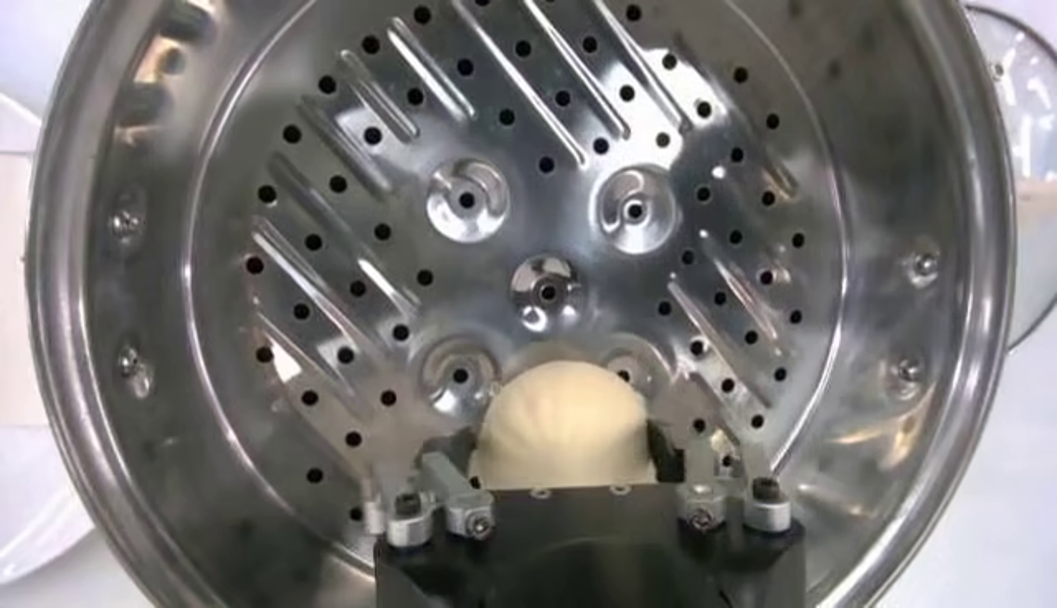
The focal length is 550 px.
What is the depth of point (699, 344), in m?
0.25
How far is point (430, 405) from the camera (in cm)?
23.2
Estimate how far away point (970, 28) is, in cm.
16.3
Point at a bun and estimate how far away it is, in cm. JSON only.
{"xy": [562, 428], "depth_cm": 22.3}
